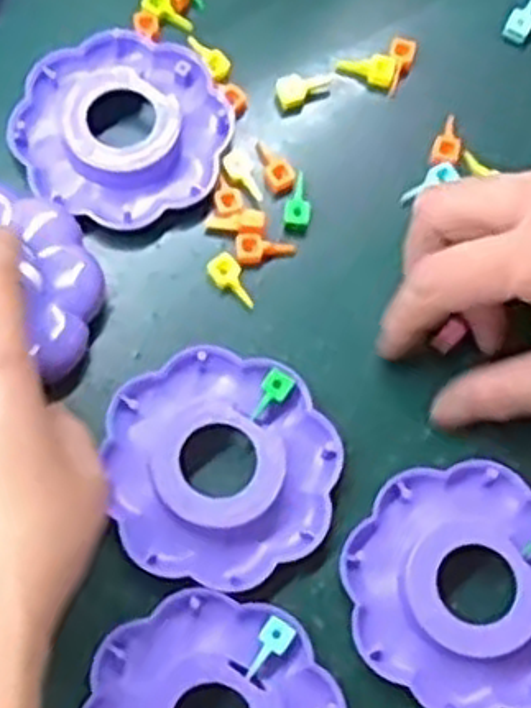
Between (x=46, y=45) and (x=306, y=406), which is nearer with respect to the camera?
(x=306, y=406)

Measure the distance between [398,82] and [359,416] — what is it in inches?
5.79

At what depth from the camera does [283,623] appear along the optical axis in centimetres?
35.7

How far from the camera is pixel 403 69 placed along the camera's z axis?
0.447 metres

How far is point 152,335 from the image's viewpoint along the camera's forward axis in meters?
0.402

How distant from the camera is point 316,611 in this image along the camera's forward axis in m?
0.368

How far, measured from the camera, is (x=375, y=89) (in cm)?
44.7

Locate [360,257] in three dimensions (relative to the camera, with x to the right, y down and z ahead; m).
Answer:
(0.037, -0.038, 0.420)

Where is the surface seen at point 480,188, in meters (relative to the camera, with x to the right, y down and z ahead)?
(0.073, -0.057, 0.367)

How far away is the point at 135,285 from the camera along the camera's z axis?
0.408 metres

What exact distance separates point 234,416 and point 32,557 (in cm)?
11.9

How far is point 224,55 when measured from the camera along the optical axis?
0.438 meters

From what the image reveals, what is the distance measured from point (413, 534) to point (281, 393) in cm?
6.9

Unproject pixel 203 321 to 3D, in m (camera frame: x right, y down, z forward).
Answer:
(-0.025, -0.013, 0.405)

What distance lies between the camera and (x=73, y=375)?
39.2cm

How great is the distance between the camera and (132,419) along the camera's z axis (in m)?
0.382

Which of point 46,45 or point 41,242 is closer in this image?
point 41,242

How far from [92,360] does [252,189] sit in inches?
3.69

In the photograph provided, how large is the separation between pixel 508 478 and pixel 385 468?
0.043 m

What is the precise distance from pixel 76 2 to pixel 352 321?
18.6 centimetres
